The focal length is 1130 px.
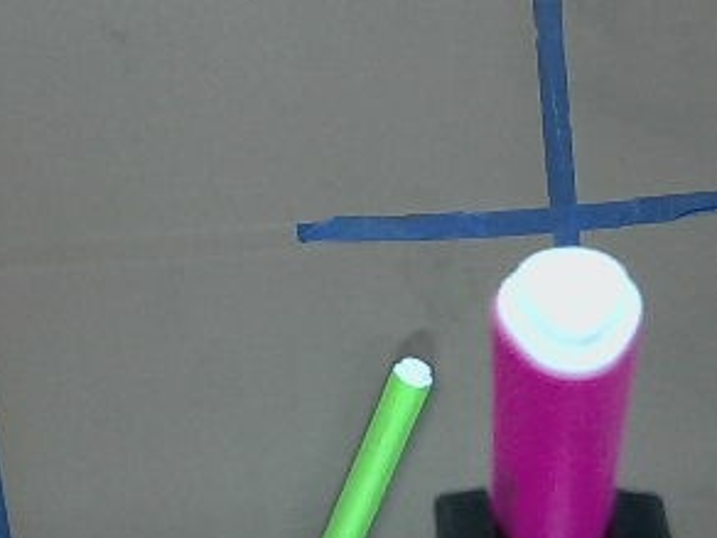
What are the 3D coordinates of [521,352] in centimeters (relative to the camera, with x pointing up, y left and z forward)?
(-0.9, -1.7, 12.2)

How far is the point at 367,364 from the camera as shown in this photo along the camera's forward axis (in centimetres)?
44.8

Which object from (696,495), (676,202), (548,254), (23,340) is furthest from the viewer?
(23,340)

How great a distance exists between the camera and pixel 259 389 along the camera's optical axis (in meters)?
0.458

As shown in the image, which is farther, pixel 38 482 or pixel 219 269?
pixel 38 482

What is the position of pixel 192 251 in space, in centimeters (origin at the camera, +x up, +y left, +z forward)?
(0.7, 6.3, 44.8)

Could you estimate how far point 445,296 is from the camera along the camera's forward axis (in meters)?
0.436

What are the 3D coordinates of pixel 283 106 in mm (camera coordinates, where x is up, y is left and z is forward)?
(61, 28, 427)

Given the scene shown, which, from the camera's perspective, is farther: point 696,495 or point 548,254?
point 696,495

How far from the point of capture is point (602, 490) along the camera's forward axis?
0.140 m

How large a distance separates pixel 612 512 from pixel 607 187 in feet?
0.908

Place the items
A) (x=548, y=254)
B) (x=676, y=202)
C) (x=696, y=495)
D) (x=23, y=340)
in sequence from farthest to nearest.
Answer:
1. (x=23, y=340)
2. (x=696, y=495)
3. (x=676, y=202)
4. (x=548, y=254)

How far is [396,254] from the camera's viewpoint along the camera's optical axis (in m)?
0.435

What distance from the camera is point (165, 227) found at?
0.447 m

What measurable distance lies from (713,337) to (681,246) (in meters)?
0.037

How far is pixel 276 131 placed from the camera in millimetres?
430

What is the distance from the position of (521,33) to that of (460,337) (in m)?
0.119

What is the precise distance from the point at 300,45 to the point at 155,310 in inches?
4.70

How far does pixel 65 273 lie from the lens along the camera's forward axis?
0.459 meters

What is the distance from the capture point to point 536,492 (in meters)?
0.137

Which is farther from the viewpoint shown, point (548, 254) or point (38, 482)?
point (38, 482)

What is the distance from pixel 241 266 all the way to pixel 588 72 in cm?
15.2

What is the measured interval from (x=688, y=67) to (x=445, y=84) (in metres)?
0.089
